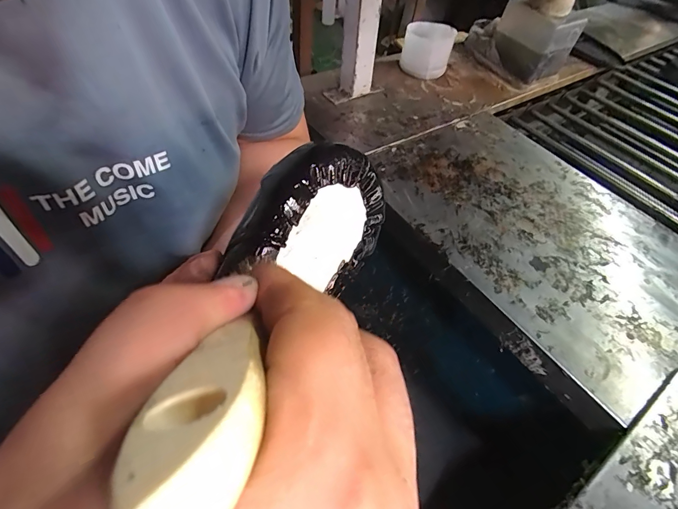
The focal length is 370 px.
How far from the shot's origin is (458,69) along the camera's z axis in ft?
2.457

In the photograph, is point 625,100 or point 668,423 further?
point 625,100

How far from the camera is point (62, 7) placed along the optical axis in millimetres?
171

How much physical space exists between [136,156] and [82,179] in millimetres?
32

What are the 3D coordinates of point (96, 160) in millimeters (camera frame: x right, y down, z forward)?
(-138, -54, 208)

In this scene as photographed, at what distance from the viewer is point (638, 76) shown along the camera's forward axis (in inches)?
34.38

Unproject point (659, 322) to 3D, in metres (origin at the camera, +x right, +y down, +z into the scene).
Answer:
(0.344, 0.073, 0.392)

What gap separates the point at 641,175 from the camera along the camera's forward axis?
0.703 metres

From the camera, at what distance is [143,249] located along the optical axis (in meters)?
0.272

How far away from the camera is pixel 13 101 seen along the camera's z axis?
0.557ft

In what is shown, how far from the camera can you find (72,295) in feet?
0.757

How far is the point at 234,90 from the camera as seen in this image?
26.7 centimetres

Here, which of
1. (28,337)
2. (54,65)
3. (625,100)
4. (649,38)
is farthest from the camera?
(649,38)

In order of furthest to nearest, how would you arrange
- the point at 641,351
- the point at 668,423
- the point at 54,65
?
the point at 641,351 → the point at 668,423 → the point at 54,65

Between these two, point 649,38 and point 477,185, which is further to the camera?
point 649,38

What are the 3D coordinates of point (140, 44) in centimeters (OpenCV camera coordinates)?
(-11.2, -11.9, 20.6)

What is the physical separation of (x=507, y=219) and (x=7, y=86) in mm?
479

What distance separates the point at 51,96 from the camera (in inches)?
7.07

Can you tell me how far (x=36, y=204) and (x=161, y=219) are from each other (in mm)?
72

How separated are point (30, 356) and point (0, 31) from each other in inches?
7.18

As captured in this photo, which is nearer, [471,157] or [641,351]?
[641,351]

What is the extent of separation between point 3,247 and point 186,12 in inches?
6.65

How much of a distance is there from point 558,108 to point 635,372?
0.667 metres
